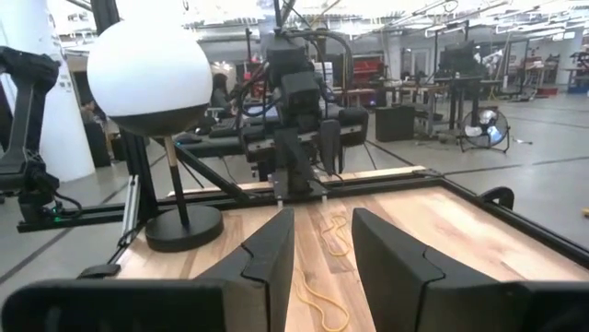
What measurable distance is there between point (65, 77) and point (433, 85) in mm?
4912

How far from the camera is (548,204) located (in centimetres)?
240.7

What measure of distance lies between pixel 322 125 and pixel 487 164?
3.629m

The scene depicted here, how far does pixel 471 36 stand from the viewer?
4759 millimetres

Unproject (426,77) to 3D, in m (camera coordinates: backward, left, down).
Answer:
(-4.670, -2.058, -1.405)

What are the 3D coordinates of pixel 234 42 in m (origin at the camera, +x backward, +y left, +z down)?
(-4.510, 0.922, -1.883)

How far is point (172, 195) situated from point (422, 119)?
15.104 ft

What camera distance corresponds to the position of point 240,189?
733 millimetres

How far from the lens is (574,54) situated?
15.479 ft

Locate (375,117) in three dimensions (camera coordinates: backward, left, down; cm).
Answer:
(-459.0, -123.7, -76.8)

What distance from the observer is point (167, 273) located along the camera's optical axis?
0.484m

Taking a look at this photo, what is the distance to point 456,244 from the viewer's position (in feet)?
1.666

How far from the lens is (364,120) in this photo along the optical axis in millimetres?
445

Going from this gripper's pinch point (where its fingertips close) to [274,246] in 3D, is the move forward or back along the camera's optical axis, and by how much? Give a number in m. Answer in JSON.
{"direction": "back", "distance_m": 0.035}

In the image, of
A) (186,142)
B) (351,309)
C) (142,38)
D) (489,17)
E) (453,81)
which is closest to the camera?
(351,309)

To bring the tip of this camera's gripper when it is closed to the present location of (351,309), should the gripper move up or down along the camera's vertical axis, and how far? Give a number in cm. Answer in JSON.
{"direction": "down", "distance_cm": 16.3}

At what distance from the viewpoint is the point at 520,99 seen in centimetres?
495.2

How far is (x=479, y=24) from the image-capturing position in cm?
468.6

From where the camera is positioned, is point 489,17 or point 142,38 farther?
point 489,17

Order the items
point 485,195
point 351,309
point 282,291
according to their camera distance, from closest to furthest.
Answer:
point 282,291 < point 351,309 < point 485,195

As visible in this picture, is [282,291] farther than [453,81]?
No

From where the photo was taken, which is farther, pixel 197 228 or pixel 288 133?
pixel 197 228

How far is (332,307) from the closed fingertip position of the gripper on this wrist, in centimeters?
32.6

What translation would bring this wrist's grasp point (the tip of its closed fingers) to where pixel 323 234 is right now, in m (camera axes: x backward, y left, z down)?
(-0.463, -0.043, 0.109)

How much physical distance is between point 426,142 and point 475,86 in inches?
40.29

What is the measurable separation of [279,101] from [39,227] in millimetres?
639

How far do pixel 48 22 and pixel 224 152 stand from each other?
3.452m
